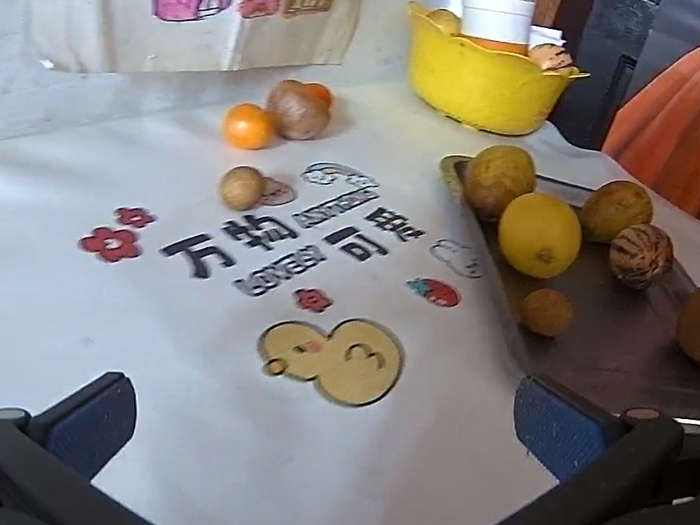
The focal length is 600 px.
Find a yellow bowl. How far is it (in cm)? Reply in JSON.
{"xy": [480, 78], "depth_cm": 58.6}
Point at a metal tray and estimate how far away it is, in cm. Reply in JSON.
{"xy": [625, 360], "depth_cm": 32.6}
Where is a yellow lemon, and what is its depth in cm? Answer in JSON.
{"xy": [540, 234], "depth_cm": 35.8}
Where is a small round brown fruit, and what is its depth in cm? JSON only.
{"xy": [241, 188], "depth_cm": 34.5}
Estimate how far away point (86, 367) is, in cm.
21.9
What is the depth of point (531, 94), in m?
0.591
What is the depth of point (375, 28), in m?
0.648
